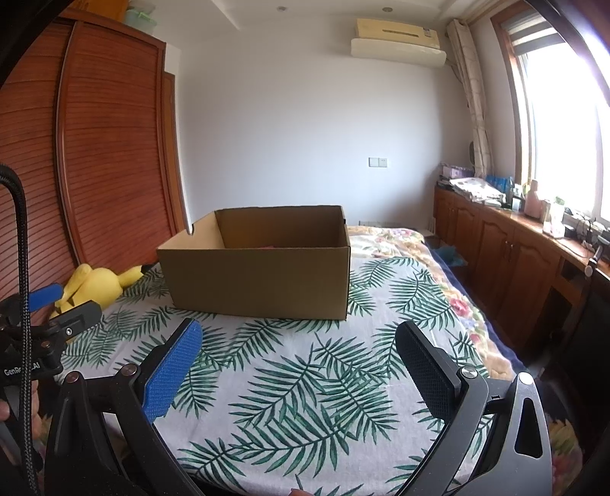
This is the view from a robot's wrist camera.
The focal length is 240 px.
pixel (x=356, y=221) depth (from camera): 2.205 m.
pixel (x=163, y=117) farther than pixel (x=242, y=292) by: 0.724 m.
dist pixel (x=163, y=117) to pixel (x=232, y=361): 1.438 m.
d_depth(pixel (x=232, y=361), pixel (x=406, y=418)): 0.098 m.
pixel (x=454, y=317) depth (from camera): 0.314 m.
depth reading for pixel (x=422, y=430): 0.165 m.
